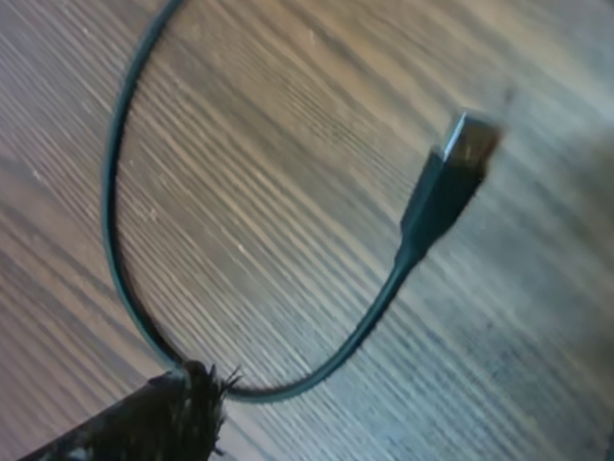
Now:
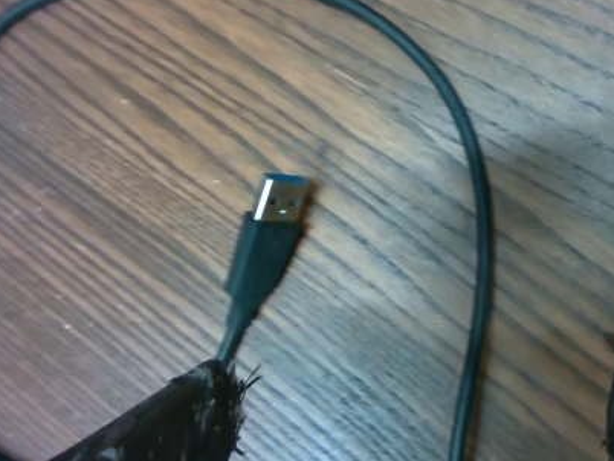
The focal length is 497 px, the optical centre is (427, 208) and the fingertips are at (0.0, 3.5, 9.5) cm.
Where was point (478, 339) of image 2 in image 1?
out of view
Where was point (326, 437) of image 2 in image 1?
[481, 388]
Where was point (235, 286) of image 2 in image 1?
[411, 225]
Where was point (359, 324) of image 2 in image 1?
[532, 277]
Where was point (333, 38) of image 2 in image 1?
out of view
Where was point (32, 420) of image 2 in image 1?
[205, 330]
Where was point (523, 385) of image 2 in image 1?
out of view
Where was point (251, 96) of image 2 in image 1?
[438, 32]
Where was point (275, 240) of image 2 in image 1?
[457, 181]
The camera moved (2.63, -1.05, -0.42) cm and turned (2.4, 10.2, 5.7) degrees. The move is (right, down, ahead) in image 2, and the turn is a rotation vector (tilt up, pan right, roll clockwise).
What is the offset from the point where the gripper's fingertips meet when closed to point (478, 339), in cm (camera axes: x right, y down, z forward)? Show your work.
In image 1: out of view, so can't triangulate
Depth by eye: about 13.9 cm
Right of the camera = (x - centre x) * depth / focal length = (478 - 427) * 13.9 / 497 = 1.4 cm
Down from the camera = (y - centre y) * depth / focal length = (339 - 208) * 13.9 / 497 = 3.7 cm
Offset = (right, down, depth) - fingertips = (1.4, 3.7, 13.9) - (0.0, 3.5, 9.5) = (1.4, 0.2, 4.4) cm
If I closed now, would that point be between the fingertips? no
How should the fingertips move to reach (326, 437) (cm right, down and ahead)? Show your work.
In image 1: (481, 388)
Lens distortion: small
Corrected for the turn = (481, 388) rotated by (-2.4, -10.2, -5.7) degrees = (411, 409)
Shift in x = 411 - 326 = 85 px
Pixels from centre = 411 - 427 = -16 px
Depth = (focal length * move right - pixels from centre * move ahead) / shift = (497 * 2.63 - (-16) * (-0.42)) / 85 = (1307.11 - 6.72) / 85 = 1300.39 / 85 = 15.3 cm
Right of the camera = (x - centre x) * depth / focal length = (326 - 427) * 15.3 / 497 = -3.1 cm
Down from the camera = (y - centre y) * depth / focal length = (437 - 208) * 15.3 / 497 = 7.0 cm
Offset = (right, down, depth) - fingertips = (-3.1, 7.0, 15.3) - (0.0, 3.5, 9.5) = (-3.1, 3.5, 5.8) cm
If I closed now, would that point be between the fingertips? no
